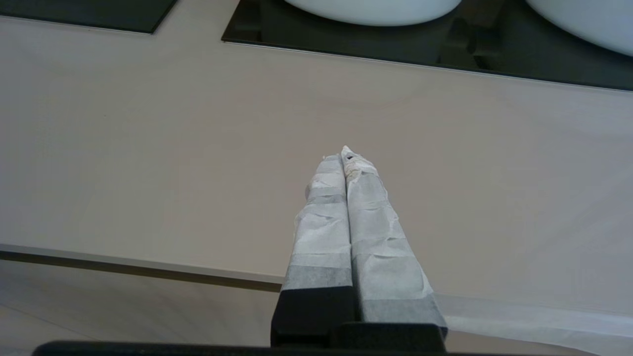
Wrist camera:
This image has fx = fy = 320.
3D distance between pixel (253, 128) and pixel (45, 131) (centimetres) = 19
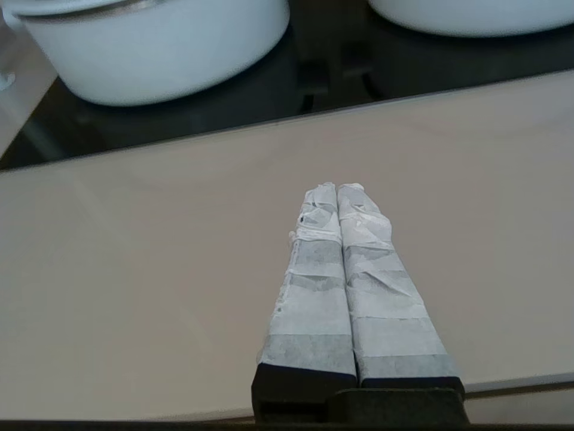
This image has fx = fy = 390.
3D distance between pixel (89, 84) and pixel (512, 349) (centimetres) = 47
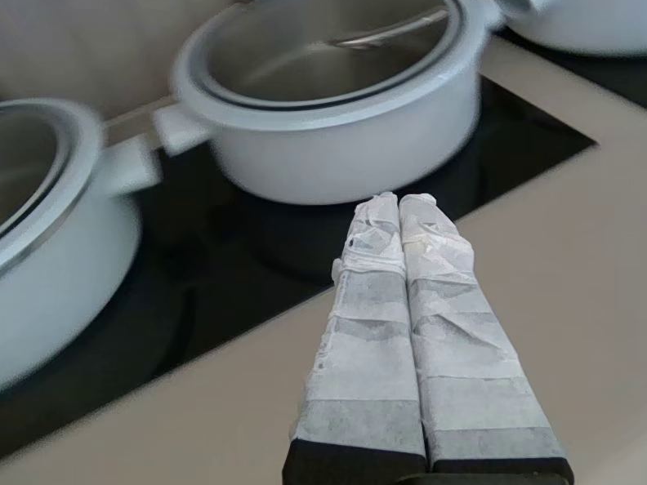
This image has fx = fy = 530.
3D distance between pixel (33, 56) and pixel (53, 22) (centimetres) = 5
